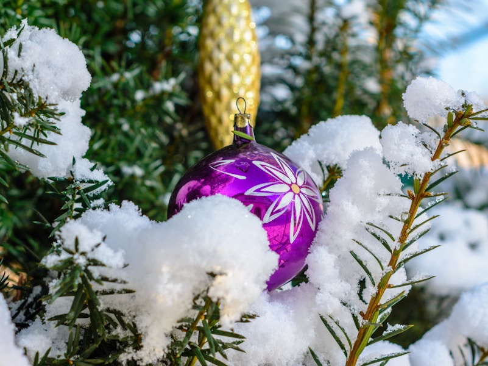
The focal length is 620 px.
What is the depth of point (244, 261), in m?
0.23
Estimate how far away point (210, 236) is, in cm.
23.2
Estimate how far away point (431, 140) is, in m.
0.26
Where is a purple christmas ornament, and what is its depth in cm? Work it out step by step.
Position in the image: (260, 194)
Edge pixels: (212, 153), (311, 242)
Apparent span = sqrt((311 - 212)**2 + (242 - 153)**2) = 133 px
True span ~ 6.0 cm
Distance = focal length * true span / apparent span = 620 * 6.0 / 133 = 28.0 cm
